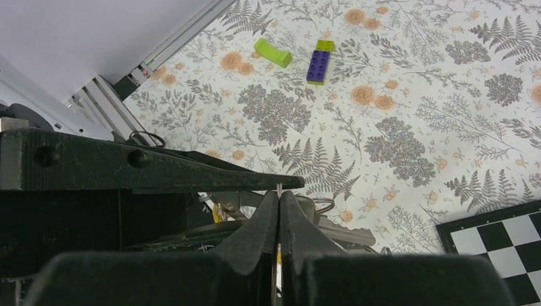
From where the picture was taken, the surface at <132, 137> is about 62.8 centimeters away.
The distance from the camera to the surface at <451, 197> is 48.2 centimeters.
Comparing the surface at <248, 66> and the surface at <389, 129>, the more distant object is the surface at <248, 66>.
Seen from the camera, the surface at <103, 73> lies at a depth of 75.9 centimeters.
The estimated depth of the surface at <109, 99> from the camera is 71.9 centimeters.
